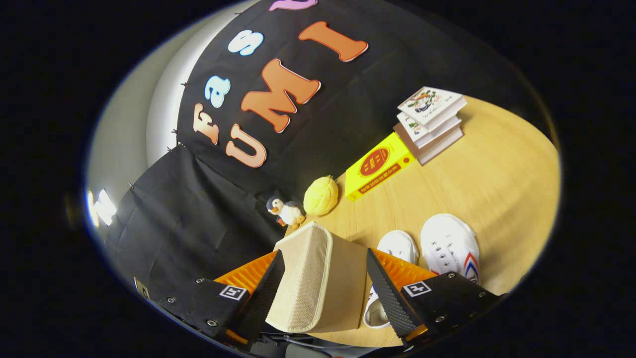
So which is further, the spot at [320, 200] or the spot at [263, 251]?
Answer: spot at [263, 251]
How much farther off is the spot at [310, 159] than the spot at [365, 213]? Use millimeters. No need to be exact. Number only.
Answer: 460
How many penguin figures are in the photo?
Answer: Just one.
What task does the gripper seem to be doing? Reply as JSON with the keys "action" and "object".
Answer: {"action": "reaching for or grasping", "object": "beige box"}
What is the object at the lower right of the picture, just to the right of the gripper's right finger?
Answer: It is a white shoe with laces.
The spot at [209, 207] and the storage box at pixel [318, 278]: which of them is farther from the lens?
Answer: spot at [209, 207]
